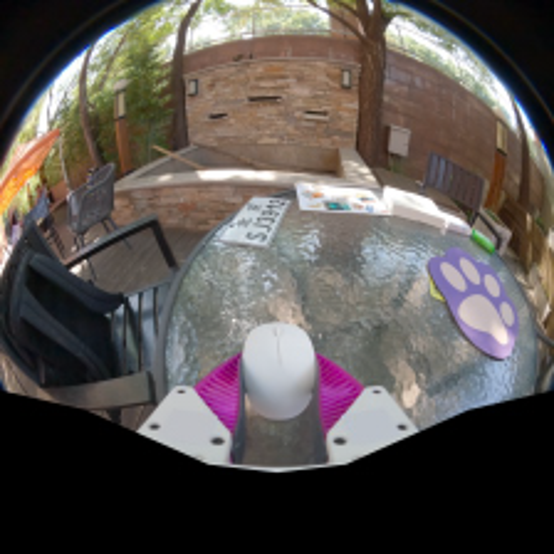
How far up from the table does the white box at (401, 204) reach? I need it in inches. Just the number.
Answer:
1.1
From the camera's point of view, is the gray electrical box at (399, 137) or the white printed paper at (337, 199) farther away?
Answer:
gray electrical box
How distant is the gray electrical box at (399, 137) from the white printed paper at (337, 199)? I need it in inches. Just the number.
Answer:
117.6
